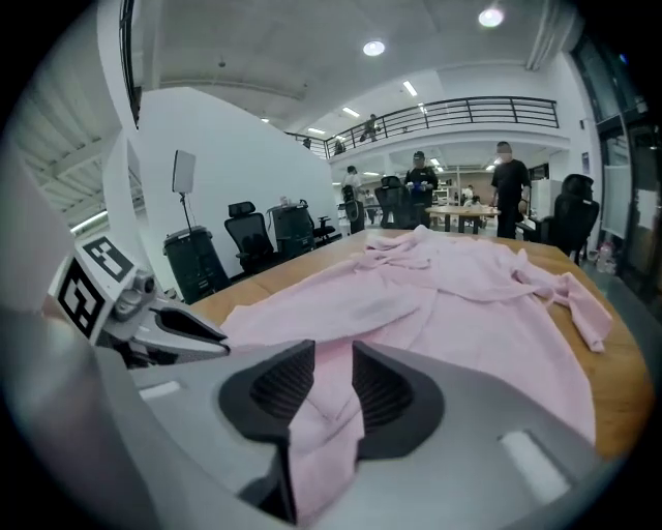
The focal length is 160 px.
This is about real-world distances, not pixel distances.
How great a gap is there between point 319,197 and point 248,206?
220.9 centimetres

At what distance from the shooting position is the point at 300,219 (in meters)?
2.45

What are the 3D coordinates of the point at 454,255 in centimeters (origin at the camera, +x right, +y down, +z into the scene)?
(36.4, -2.9, 39.4)

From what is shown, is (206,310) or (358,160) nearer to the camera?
(206,310)

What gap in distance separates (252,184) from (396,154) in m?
4.50

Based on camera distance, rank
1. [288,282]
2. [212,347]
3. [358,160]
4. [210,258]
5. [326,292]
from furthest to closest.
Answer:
[358,160]
[210,258]
[288,282]
[326,292]
[212,347]

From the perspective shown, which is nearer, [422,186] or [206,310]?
[206,310]

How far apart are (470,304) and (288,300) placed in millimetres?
355

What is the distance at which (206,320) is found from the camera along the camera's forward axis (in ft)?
0.53

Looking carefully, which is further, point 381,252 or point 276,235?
point 276,235

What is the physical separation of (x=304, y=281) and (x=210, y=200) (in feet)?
8.31

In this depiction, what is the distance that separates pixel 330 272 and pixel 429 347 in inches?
10.81

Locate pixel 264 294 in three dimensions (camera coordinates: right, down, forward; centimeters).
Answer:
(-17.8, 7.8, 38.6)

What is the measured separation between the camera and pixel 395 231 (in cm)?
80.4

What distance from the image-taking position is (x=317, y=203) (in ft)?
11.78

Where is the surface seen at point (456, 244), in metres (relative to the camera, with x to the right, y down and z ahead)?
(0.445, -0.072, 0.469)

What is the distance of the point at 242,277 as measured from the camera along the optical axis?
2.41 metres

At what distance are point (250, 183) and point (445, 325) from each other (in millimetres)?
3037

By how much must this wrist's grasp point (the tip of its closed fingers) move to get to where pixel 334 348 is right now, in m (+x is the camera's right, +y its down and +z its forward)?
(0.010, 0.061, 0.092)

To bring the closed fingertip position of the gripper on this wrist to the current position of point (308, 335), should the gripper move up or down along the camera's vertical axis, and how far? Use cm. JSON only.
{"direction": "down", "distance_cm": 5.7}

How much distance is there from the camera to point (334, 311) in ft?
0.90

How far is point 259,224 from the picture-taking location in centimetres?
190.1

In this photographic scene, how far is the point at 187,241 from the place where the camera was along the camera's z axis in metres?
1.31

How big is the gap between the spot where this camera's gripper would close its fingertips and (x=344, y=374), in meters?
0.09

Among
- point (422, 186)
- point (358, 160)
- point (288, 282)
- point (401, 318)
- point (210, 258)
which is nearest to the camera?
point (401, 318)

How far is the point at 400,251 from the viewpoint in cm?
46.2

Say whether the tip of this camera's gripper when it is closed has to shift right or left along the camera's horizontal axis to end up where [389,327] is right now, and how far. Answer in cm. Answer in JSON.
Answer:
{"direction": "right", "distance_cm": 9.2}
